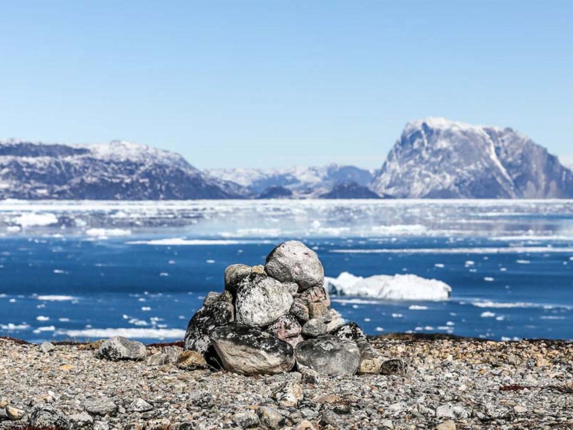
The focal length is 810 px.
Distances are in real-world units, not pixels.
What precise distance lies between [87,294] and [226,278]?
4673 centimetres

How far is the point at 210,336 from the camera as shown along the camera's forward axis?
17.6 meters

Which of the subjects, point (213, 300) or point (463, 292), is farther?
point (463, 292)

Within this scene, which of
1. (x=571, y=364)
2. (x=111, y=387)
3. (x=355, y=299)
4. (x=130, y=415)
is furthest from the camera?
(x=355, y=299)

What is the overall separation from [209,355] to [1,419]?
5.50 m

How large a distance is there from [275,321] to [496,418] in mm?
6189

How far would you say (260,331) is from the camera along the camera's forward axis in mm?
16616

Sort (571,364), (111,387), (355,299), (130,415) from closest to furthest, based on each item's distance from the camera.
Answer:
(130,415)
(111,387)
(571,364)
(355,299)

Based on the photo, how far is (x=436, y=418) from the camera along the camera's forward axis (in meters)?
12.4

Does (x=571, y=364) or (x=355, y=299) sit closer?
(x=571, y=364)

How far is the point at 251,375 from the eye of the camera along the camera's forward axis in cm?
1622

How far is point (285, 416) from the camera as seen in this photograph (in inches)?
488

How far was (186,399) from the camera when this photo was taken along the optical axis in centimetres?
1370

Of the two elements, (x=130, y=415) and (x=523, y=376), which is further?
(x=523, y=376)

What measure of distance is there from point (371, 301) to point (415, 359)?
128ft

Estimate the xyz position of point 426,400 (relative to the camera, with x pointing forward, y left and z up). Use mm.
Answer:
(13571, -2354, -3118)

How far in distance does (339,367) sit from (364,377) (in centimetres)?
57

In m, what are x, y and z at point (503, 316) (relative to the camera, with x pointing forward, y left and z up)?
(50.82, -13.77, -6.46)

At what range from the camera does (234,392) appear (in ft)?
47.1

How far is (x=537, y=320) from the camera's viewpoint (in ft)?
164

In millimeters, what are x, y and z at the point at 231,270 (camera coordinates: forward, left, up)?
(18282, 1223, -1239)

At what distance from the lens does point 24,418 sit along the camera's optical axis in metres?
12.4

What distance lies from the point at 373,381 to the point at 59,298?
48.1m
